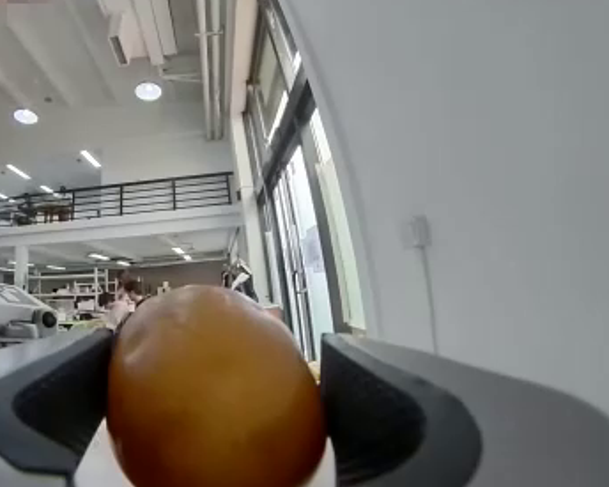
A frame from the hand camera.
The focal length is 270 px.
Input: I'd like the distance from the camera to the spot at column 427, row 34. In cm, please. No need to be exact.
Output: Close to 63 cm.
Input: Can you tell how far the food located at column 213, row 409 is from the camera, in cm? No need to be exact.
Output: Approximately 7 cm.
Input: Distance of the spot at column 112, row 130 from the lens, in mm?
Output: 4118 mm or so.
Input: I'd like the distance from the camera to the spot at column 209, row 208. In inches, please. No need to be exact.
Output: About 196 in from the camera.
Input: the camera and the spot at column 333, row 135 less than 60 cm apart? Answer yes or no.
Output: no
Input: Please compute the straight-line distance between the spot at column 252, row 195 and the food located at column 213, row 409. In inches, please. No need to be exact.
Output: Somewhere around 180 in.
